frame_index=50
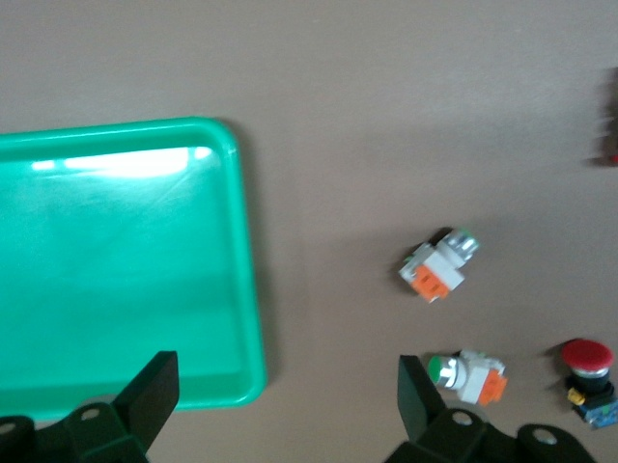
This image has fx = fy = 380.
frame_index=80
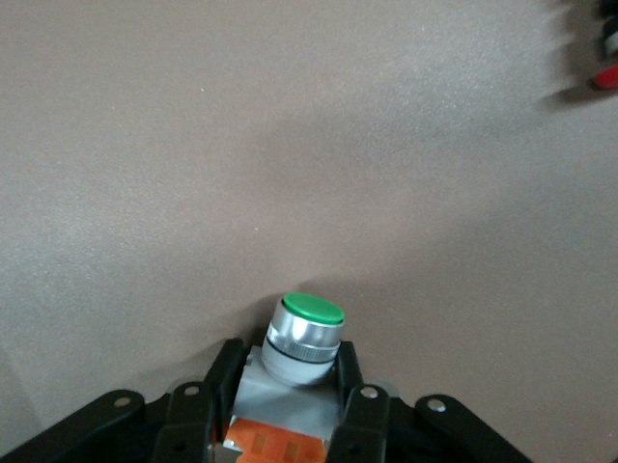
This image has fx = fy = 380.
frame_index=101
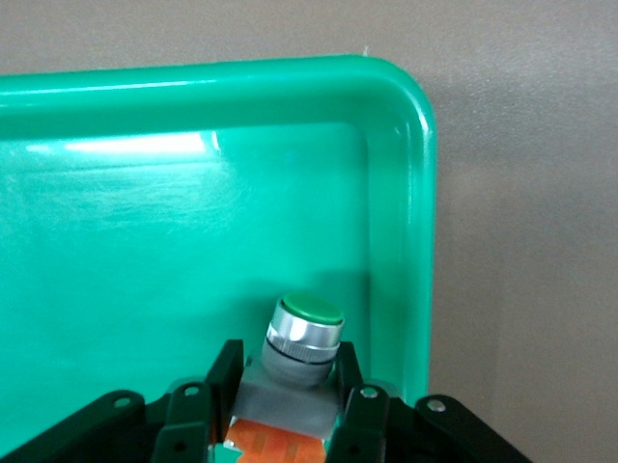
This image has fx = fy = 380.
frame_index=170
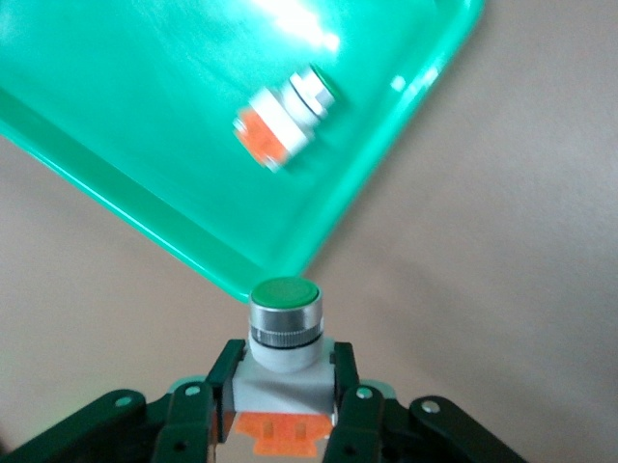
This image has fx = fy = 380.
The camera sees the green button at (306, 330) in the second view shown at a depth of 134 mm.
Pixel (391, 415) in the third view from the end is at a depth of 113 mm.
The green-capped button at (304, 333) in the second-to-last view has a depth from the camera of 136 mm.
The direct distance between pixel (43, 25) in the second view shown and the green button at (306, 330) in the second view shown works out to 147 mm.
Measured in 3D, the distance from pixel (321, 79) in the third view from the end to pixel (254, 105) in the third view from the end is 28 mm.
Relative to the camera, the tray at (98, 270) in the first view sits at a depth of 330 mm.
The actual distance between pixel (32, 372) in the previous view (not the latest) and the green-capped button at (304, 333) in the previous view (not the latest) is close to 146 mm.
